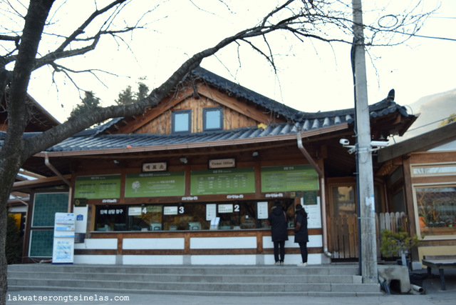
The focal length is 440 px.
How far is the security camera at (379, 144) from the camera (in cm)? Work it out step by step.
Opposite edges: (370, 143), (389, 144)
Real span ≈ 38.8 cm
Span in the image = √((389 - 370)² + (144 - 143)²) = 19 px
Depth = focal length × real span / span in the image = 440 × 38.8 / 19 = 898.5 cm
